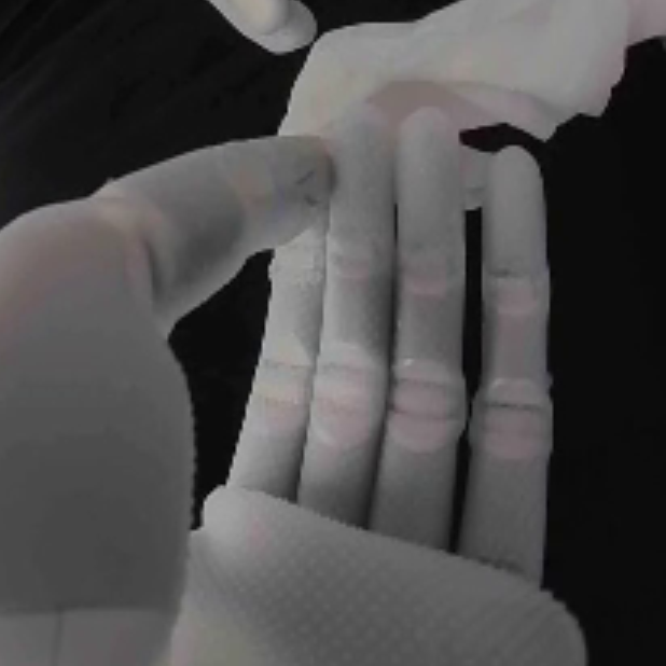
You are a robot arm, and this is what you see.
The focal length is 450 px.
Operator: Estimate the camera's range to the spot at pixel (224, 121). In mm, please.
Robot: Roughly 751 mm.
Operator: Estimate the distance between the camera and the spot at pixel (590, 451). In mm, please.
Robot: Close to 522 mm.
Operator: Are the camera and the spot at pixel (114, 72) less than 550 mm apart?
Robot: No.
